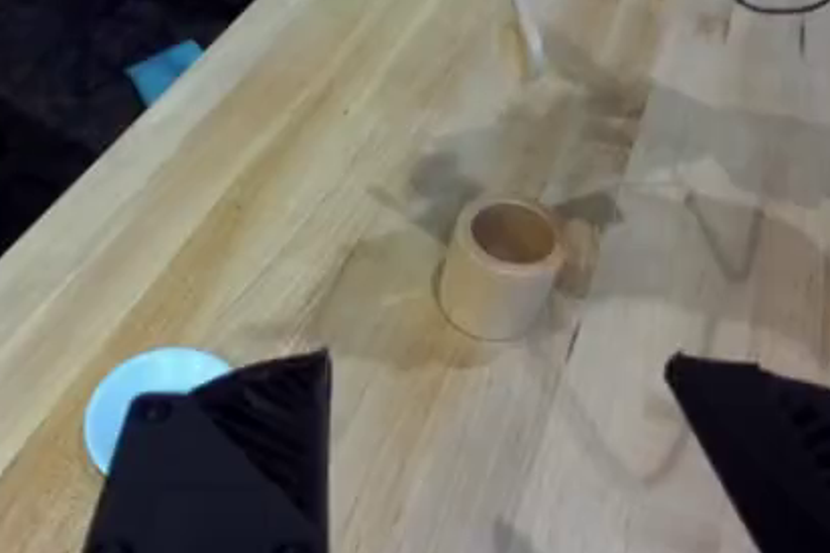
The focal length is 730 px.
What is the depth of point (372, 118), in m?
0.520
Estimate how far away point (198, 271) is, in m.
0.429
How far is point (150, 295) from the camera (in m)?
0.416
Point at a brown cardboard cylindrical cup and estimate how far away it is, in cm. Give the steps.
Pixel: (505, 291)
Opposite edges: (480, 338), (521, 201)
Span in the image = √((521 − 480)² + (338 − 201)²) = 143 px
Physical span ≈ 7.7 cm
Depth = focal length × physical span / span in the image = 730 × 7.7 / 143 = 39.3 cm
